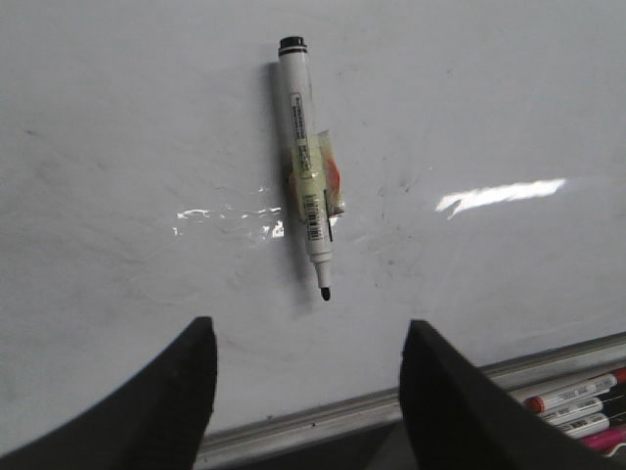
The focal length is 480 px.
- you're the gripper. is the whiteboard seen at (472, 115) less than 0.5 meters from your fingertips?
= Yes
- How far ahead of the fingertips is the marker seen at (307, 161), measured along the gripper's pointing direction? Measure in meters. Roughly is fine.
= 0.14
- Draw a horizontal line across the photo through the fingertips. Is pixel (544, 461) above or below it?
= Below
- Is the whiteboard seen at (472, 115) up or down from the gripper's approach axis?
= up
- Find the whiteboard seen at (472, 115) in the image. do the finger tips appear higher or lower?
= Lower
